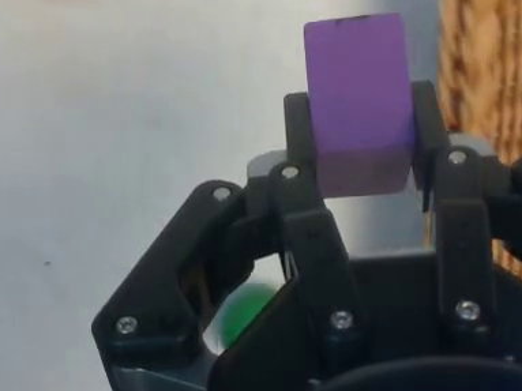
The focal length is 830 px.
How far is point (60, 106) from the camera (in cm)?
38.8
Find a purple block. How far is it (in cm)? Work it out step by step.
Pixel: (356, 55)
Edge pixels: (351, 18), (370, 194)
Span in pixels = √((370 − 351)² + (194 − 18)²) = 177 px
Actual span ≈ 4.5 cm
Depth = focal length × actual span ÷ span in pixels = 830 × 4.5 ÷ 177 = 21.1 cm
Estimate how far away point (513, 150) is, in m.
0.393
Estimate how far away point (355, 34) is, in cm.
20.7
